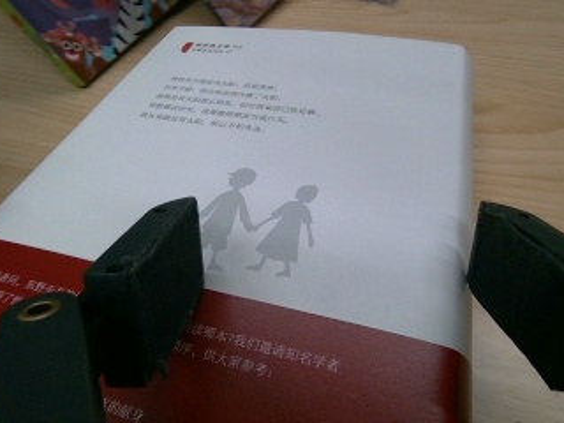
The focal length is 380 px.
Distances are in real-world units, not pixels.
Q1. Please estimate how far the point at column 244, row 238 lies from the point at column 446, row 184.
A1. The point at column 244, row 238 and the point at column 446, row 184 are 6.4 cm apart.

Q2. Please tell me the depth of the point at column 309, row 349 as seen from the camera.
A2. From the viewpoint of this photo, the point at column 309, row 349 is 8.6 cm away.

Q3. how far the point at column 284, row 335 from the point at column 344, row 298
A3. The point at column 284, row 335 and the point at column 344, row 298 are 1.7 cm apart.

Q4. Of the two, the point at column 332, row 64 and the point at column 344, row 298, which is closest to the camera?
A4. Between the point at column 332, row 64 and the point at column 344, row 298, the one that comes first in depth is the point at column 344, row 298.

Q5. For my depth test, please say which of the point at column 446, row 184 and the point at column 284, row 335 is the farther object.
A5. For the point at column 446, row 184 versus the point at column 284, row 335, the deeper object is the point at column 446, row 184.

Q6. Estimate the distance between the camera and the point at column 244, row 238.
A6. The range from the camera to the point at column 244, row 238 is 10.7 cm.

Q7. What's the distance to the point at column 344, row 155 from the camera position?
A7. The depth of the point at column 344, row 155 is 13.2 cm.

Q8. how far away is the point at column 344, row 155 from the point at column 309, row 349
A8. Going straight from the point at column 309, row 349 to the point at column 344, row 155 covers 7.0 cm.

